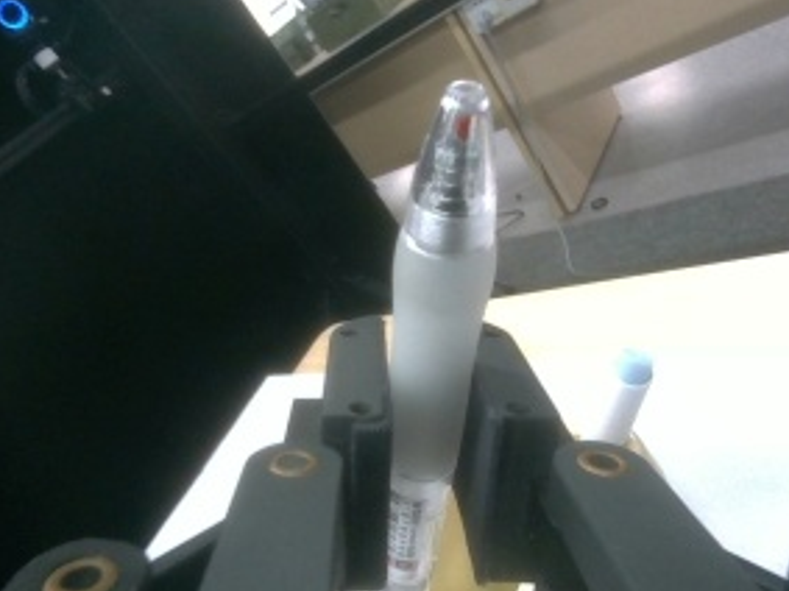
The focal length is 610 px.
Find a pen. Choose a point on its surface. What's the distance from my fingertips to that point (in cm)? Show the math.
Where the fingertips would meet: at (409, 358), depth ≈ 11.2 cm
Pen: at (447, 260), depth ≈ 7.2 cm
Ahead = object depth - fingertip depth = 7.2 - 11.2 = -4.0 cm
Right of the fingertips ≈ 0.1 cm
Down from the fingertips ≈ -1.4 cm
Straight-line distance = sqrt(ahead^2 + right^2 + down^2) = sqrt((-4.0)^2 + 0.1^2 + (-1.4)^2) = 4.2 cm
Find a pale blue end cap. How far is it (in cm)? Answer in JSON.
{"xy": [634, 363], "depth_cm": 17.7}
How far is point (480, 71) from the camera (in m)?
1.54
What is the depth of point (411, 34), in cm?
154.9
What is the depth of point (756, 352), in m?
0.32
